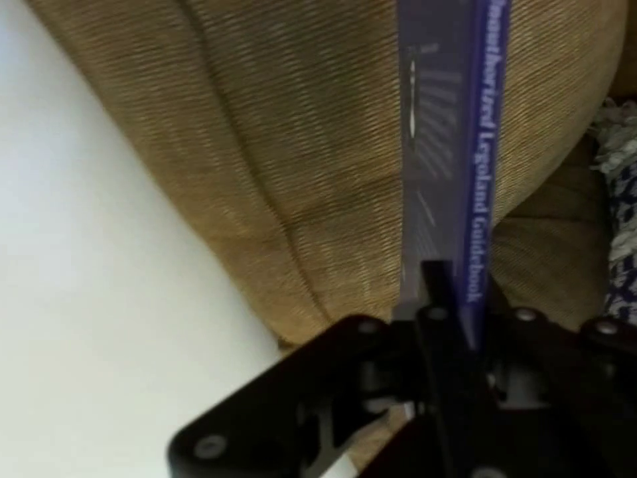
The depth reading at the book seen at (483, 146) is 0.111 meters.
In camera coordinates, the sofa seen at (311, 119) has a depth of 0.322 meters.
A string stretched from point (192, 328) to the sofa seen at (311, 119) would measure 0.268 meters.
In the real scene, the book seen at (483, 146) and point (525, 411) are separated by 0.059 meters, point to point.
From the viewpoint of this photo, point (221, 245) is 0.404 meters away.
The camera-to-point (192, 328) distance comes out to 0.494 meters.
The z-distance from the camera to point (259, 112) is 0.322 meters.
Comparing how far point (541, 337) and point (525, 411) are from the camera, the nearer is point (525, 411).
